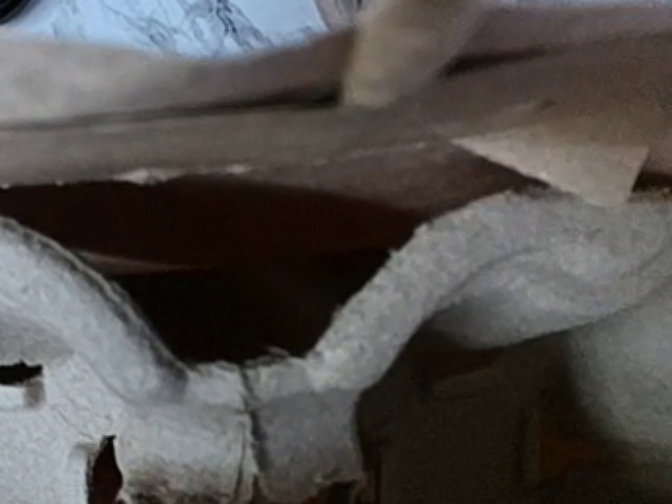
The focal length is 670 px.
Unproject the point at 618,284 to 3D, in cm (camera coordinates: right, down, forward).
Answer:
(4.4, 0.5, 9.9)

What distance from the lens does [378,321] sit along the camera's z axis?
0.079 meters

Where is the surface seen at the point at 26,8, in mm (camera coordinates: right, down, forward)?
(-163, -130, 317)

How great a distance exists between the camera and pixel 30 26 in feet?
1.045

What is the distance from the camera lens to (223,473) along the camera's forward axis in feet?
0.251

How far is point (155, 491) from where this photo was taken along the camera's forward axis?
78 millimetres

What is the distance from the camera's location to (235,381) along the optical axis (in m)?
0.075

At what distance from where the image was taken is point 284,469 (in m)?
0.078

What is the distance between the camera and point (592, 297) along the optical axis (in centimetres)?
10.0

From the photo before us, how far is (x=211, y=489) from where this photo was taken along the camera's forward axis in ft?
0.253

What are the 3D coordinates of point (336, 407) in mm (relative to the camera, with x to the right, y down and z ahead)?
(0, 18, 79)

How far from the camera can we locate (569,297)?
10.0 cm
